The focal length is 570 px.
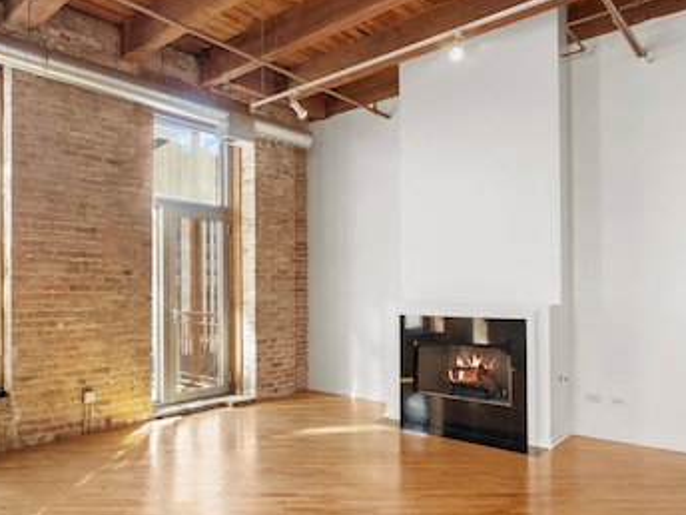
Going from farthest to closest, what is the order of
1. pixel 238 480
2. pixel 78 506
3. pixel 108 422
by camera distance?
pixel 108 422 → pixel 238 480 → pixel 78 506

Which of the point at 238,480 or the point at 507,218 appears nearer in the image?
the point at 238,480

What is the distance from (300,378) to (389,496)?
144 inches

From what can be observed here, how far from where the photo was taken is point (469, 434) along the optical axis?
202 inches

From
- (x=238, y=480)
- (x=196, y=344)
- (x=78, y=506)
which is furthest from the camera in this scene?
(x=196, y=344)

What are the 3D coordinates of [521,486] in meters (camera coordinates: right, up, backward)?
(1.16, -1.54, -3.93)

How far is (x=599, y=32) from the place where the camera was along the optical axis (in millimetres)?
5460

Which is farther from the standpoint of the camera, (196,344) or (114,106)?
(196,344)

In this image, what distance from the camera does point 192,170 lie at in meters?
6.33

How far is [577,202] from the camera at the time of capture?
5479mm

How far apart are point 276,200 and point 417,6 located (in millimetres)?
2639

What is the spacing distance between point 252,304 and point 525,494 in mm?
3672

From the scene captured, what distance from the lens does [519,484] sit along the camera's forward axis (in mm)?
3968

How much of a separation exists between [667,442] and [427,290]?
2.26 metres

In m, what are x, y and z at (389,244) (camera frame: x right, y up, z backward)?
(0.50, 0.14, -6.78)

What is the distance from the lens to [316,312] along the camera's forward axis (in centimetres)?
730

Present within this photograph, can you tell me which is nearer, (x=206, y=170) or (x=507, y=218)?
(x=507, y=218)

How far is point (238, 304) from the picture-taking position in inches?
260

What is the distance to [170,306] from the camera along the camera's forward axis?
5.88m

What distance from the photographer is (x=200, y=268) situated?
628cm

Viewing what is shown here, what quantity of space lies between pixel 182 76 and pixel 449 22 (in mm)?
2678

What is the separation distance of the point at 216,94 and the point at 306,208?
1887 millimetres

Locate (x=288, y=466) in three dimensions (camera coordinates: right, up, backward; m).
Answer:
(-0.42, -1.55, -4.11)
